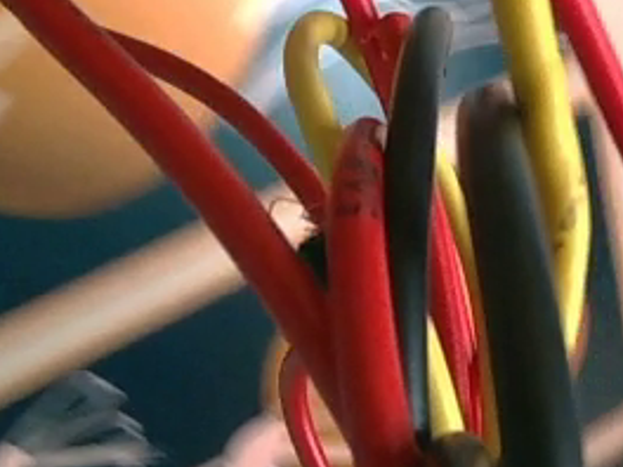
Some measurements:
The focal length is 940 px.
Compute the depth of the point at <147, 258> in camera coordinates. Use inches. 22.5in
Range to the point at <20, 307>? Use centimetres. 55.7cm
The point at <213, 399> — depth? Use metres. 0.631m
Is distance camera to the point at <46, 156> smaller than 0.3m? no
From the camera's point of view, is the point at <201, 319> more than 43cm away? yes
